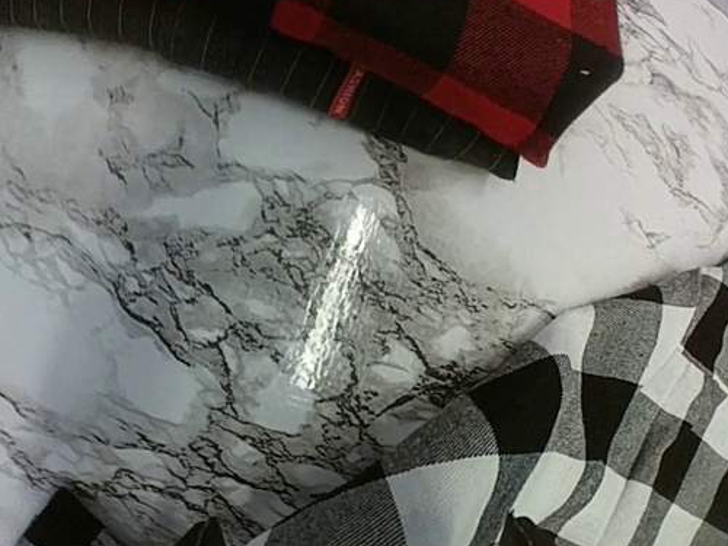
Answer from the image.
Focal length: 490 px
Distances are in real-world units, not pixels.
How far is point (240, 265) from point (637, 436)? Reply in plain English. Somewhere around 196 mm.
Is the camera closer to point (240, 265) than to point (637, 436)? Yes
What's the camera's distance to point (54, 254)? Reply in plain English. Looks like 150 mm.
